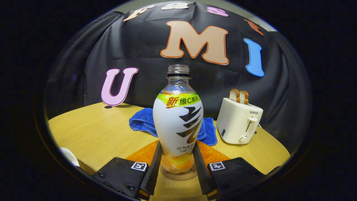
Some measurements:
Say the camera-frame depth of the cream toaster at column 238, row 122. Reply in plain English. Roughly 22.6 cm.
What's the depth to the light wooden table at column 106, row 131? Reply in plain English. About 21.4 cm.
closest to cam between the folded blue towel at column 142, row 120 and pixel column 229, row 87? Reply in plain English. It looks like the folded blue towel at column 142, row 120 is nearer.
